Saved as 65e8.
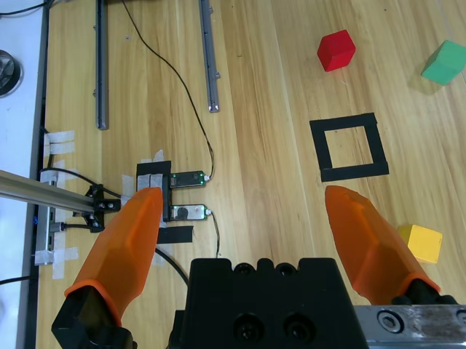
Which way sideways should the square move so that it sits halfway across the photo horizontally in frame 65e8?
left
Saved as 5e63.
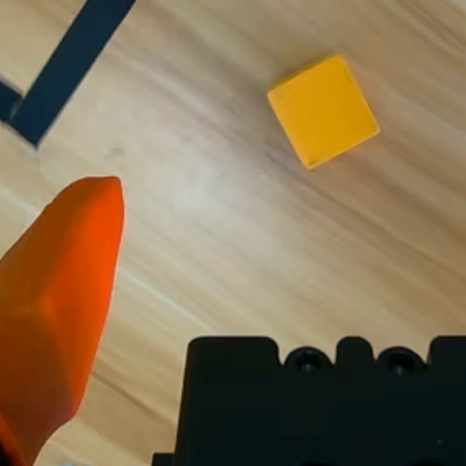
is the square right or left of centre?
left
